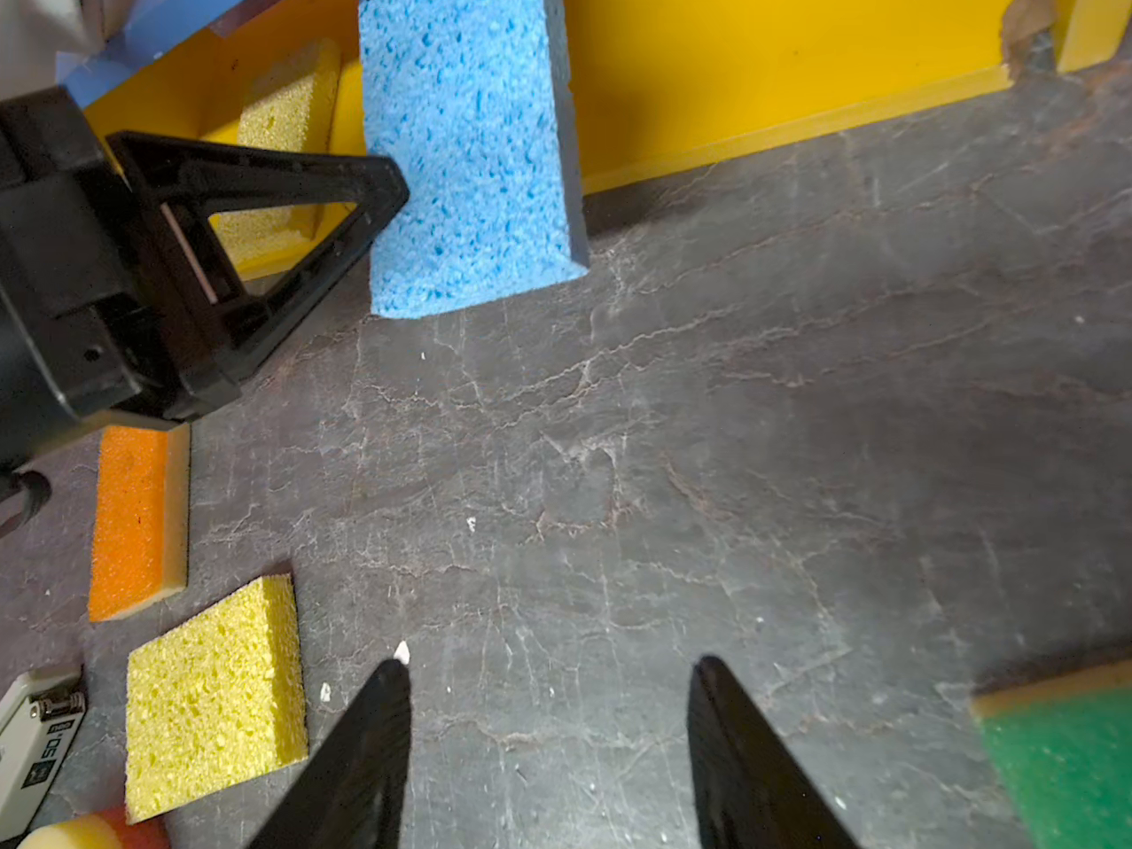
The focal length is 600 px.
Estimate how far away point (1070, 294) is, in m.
0.16
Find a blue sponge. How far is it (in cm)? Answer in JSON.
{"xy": [464, 39], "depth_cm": 18.4}
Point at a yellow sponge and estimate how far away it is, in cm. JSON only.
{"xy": [216, 707], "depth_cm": 27.9}
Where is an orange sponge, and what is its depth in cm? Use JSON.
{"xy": [139, 563], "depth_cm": 33.8}
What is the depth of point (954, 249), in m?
0.18
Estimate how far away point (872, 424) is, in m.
0.18
